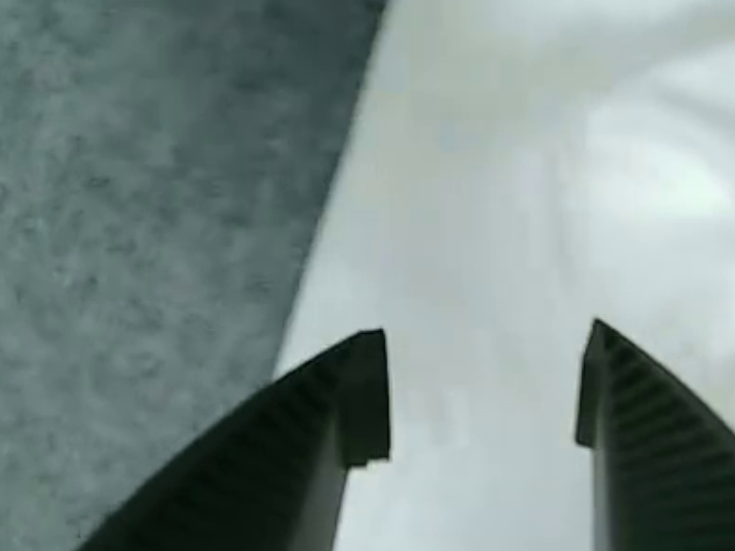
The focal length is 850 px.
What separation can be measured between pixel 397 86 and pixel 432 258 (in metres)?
0.039

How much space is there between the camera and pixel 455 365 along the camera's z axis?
7.62 inches

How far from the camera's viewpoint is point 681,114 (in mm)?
165

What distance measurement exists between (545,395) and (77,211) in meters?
0.114

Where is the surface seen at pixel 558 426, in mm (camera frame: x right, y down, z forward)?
(42, 34, 190)

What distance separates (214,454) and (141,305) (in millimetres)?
109

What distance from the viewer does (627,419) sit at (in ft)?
0.351

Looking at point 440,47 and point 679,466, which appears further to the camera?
point 440,47

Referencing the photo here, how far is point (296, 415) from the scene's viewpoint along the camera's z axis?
11.4cm

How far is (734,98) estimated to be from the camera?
16.2 cm

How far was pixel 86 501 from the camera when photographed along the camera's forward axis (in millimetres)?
227

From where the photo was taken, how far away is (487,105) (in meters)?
0.174

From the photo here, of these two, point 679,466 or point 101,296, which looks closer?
point 679,466

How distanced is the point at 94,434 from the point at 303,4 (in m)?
0.118

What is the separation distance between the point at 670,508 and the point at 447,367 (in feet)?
0.345

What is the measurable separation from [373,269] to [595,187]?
52 millimetres

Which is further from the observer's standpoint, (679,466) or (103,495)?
(103,495)

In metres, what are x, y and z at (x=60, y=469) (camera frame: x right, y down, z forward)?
(-0.077, 0.048, 0.225)

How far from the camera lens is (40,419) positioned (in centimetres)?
22.1

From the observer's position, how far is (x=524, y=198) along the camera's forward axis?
17.9 cm

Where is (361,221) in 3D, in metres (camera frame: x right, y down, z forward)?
(-0.001, -0.012, 0.189)
